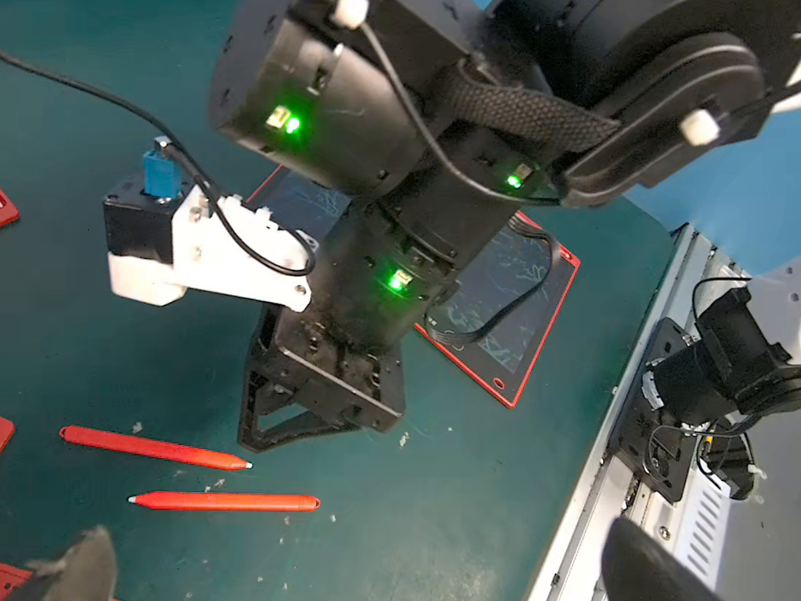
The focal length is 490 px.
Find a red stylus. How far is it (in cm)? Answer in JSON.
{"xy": [127, 444], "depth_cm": 30.1}
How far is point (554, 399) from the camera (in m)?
0.43
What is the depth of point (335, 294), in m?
0.21
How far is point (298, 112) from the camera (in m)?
0.15
